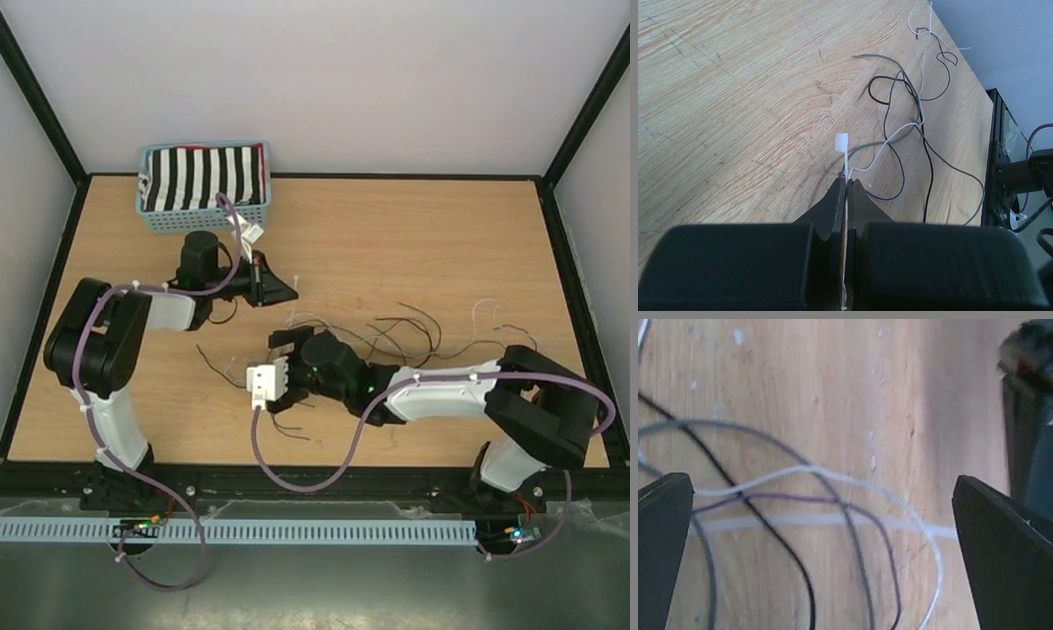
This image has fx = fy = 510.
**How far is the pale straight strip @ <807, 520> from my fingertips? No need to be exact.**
about 12 cm

